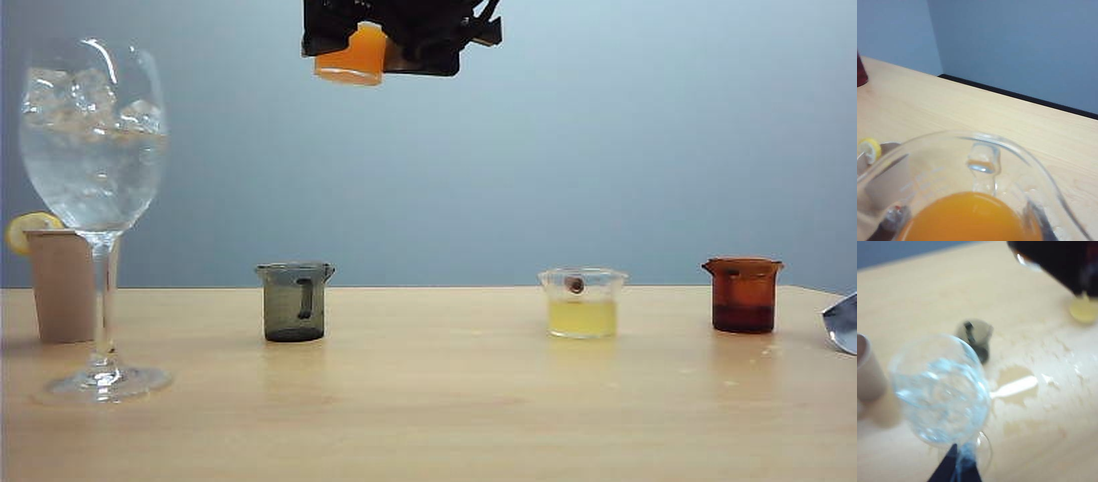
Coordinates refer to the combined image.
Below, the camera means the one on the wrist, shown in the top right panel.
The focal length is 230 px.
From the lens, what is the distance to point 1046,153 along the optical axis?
1.455ft

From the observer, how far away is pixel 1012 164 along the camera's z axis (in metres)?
0.434

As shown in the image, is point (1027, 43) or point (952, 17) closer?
point (1027, 43)

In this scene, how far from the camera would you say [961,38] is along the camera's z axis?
2.277m

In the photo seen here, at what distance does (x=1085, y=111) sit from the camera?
1719mm

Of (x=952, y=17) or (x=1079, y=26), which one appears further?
(x=952, y=17)

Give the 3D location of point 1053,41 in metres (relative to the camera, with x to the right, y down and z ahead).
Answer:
(0.540, -0.565, 1.610)

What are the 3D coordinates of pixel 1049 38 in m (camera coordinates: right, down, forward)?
(0.513, -0.589, 1.618)

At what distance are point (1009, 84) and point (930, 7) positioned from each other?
44.51 inches

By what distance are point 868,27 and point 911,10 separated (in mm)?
470

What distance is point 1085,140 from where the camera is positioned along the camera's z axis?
461 mm

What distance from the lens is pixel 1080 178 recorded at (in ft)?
1.263

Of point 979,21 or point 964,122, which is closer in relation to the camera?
point 964,122

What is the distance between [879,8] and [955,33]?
2.250 ft

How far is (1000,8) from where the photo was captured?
1789mm

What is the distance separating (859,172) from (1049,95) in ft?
5.705

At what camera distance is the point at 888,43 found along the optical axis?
2.147m
